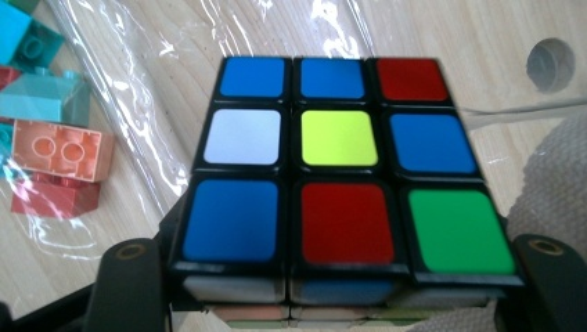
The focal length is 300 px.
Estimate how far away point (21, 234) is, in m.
0.203
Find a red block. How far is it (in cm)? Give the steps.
Location: (51, 197)
Edges: (53, 216), (57, 177)
Span in pixels = sqrt((57 - 53)**2 + (216 - 177)**2) = 39 px
Actual span ~ 2.3 cm
Distance from the camera = focal length * actual span / span in pixels = 300 * 2.3 / 39 = 17.7 cm
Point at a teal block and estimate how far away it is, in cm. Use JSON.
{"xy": [43, 97], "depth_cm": 17.2}
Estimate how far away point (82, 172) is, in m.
0.186
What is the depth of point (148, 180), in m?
0.214
